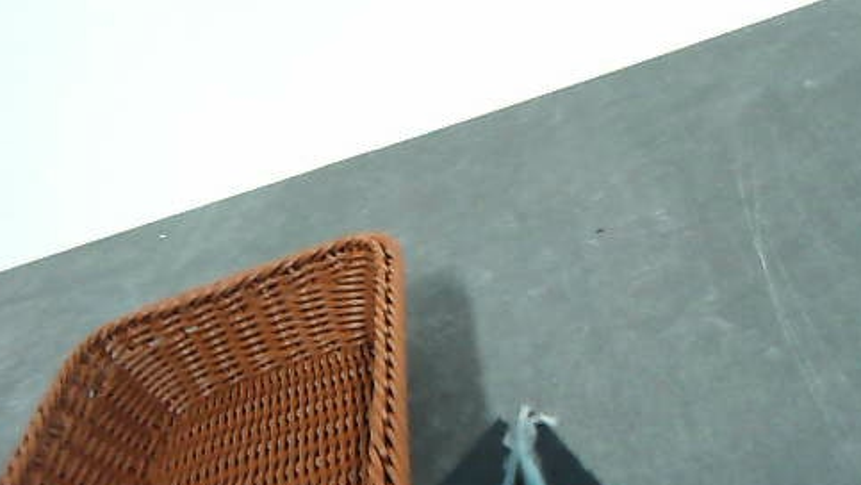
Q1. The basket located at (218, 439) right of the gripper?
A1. no

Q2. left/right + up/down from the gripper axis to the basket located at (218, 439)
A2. Shift 165 mm left and 163 mm down.

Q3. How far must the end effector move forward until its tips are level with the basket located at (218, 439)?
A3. Roughly 258 mm ahead of the tips.

